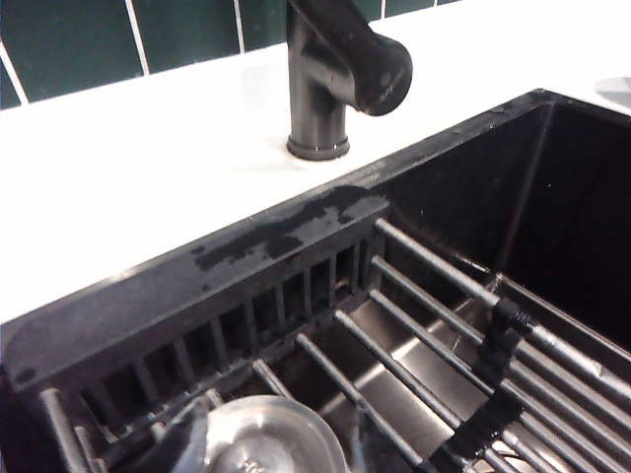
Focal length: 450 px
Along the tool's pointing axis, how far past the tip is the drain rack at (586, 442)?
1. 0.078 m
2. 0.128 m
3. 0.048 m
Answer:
1
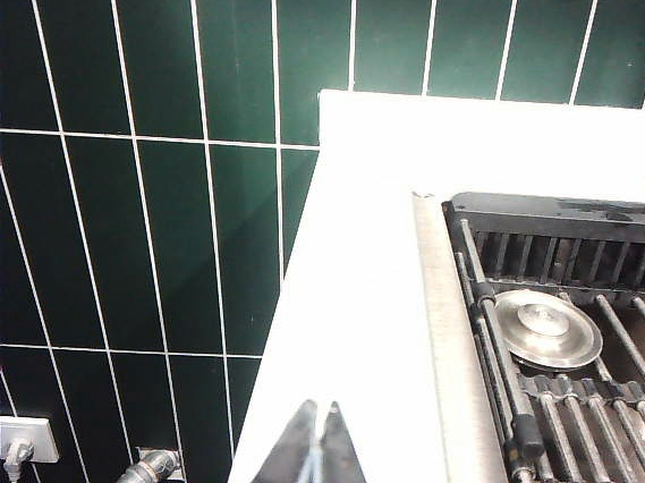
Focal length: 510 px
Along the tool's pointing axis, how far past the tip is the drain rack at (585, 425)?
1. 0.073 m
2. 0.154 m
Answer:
2
